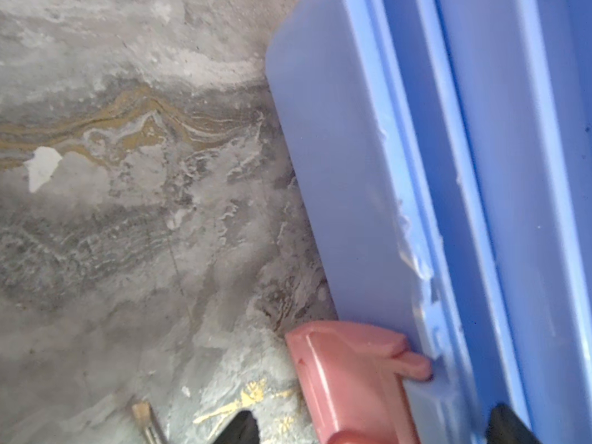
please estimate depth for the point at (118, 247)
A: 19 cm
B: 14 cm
B
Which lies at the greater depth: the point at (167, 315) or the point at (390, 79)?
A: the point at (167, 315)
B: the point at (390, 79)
A
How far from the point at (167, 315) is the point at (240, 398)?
4 cm
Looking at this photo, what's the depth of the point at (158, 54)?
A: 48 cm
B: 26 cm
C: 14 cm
C
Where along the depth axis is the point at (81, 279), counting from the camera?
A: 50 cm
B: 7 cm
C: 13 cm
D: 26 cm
C
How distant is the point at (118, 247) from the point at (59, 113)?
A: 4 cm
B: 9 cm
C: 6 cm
A
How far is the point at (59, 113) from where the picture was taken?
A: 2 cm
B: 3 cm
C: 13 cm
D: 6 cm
C
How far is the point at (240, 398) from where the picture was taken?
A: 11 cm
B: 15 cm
B
